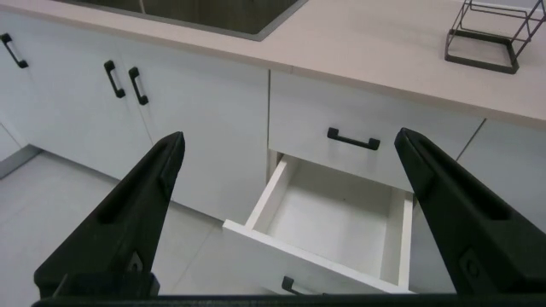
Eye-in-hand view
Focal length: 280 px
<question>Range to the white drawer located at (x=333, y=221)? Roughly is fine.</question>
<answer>28 in</answer>
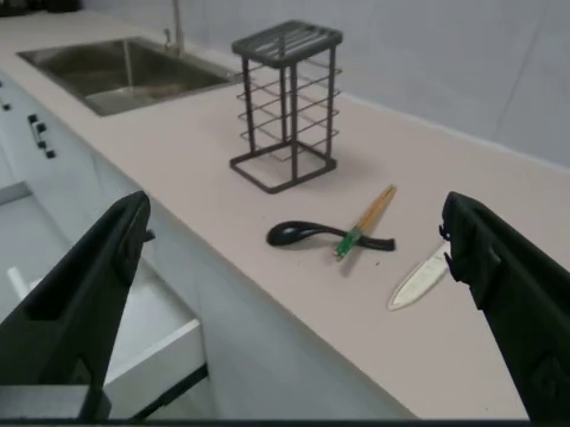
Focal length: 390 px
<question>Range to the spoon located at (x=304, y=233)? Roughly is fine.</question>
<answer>19 in</answer>
